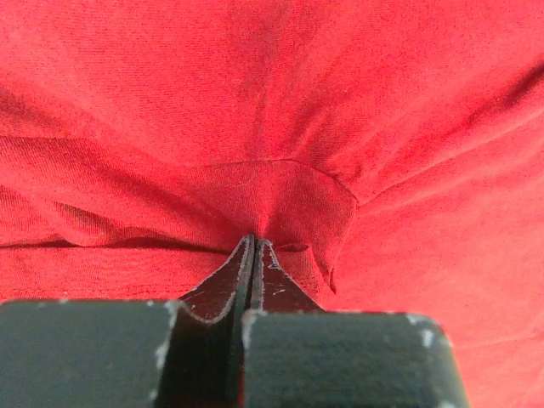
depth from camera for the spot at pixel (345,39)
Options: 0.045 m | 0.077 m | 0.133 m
0.133 m
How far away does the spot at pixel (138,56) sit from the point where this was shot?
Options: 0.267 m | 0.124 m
0.124 m
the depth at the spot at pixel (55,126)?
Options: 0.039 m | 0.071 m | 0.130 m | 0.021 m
0.130 m
